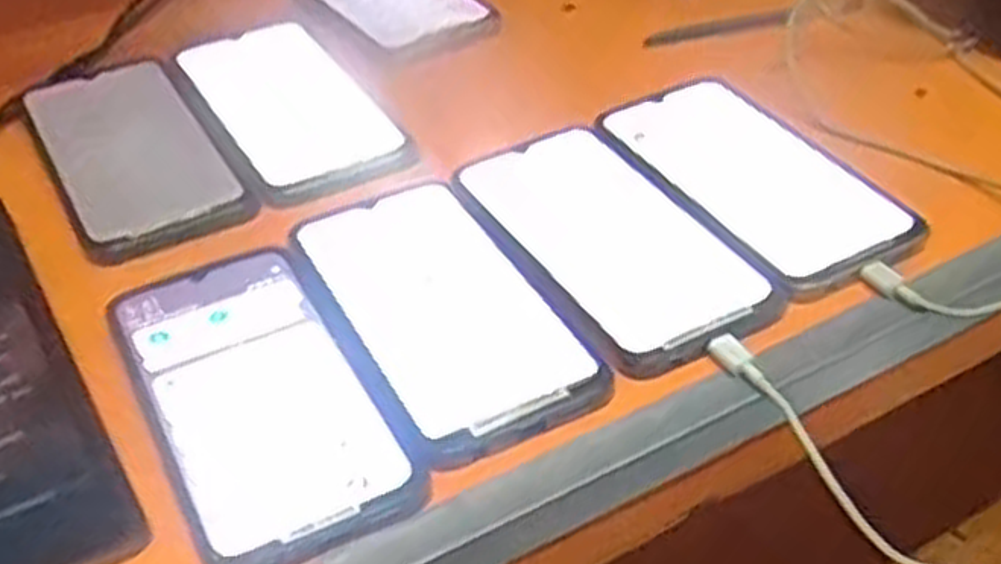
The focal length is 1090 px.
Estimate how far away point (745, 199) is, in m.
0.512
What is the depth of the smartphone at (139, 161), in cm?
54.7
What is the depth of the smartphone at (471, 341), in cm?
45.3
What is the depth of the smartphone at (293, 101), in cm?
57.3
